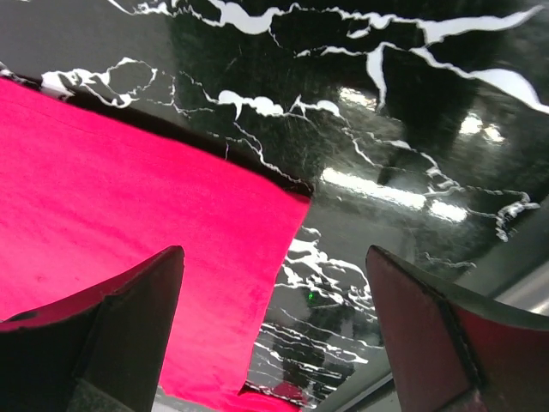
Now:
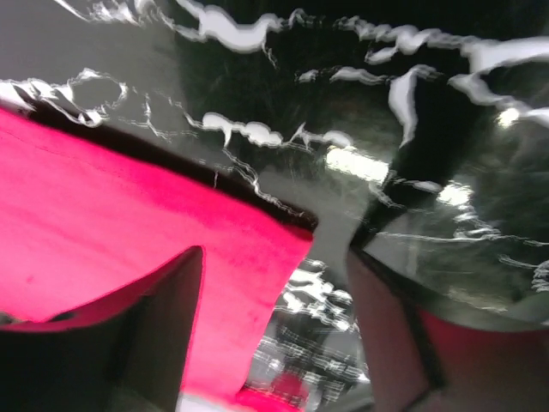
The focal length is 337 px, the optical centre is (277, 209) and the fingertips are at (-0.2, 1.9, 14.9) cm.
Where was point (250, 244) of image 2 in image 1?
[255, 212]
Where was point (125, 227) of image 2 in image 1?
[141, 207]
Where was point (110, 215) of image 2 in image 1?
[128, 195]
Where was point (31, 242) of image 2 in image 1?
[48, 233]
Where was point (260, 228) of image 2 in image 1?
[264, 196]
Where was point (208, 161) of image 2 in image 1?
[222, 135]
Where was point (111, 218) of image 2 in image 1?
[130, 198]
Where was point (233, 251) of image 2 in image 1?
[240, 221]
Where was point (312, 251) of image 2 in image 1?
[309, 217]
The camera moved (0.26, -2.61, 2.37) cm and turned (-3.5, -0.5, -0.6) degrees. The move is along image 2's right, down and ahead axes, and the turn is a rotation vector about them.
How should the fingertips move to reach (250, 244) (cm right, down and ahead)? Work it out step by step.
In image 1: (255, 212)
Lens distortion: small
Without the rotation = (255, 212) rotated by (3.5, 0.5, 0.6) degrees = (258, 191)
Disparity in y = 191 - 244 = -53 px
Pixels from centre = 191 - 209 = -18 px
Depth = (focal length × move down - pixels from centre × move ahead) / disparity = (337 × (-2.61) - (-18) × 2.37) / (-53) = (-879.57 - (-42.66)) / (-53) = -836.91 / (-53) = 15.8 cm
Right of the camera = (x - centre x) × depth / focal length = (250 - 277) × 15.8 / 337 = -1.3 cm
Down from the camera = (y - centre y) × depth / focal length = (244 - 209) × 15.8 / 337 = 1.6 cm
Offset = (right, down, depth) - fingertips = (-1.3, 1.6, 15.8) - (-0.2, 1.9, 14.9) = (-1.1, -0.3, 0.9) cm
Between the fingers? maybe
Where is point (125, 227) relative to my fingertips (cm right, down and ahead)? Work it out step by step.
In image 1: (141, 207)
Lens distortion: small
Without the rotation = (141, 207) rotated by (3.5, 0.5, 0.6) degrees = (144, 185)
Disparity in y = 185 - 227 = -42 px
Pixels from centre = 185 - 209 = -24 px
Depth = (focal length × move down - pixels from centre × move ahead) / disparity = (337 × (-2.61) - (-24) × 2.37) / (-42) = (-879.57 - (-56.88)) / (-42) = -822.69 / (-42) = 19.6 cm
Right of the camera = (x - centre x) × depth / focal length = (125 - 277) × 19.6 / 337 = -8.8 cm
Down from the camera = (y - centre y) × depth / focal length = (227 - 209) × 19.6 / 337 = 1.0 cm
Offset = (right, down, depth) - fingertips = (-8.8, 1.0, 19.6) - (-0.2, 1.9, 14.9) = (-8.6, -0.9, 4.7) cm
Between the fingers? no
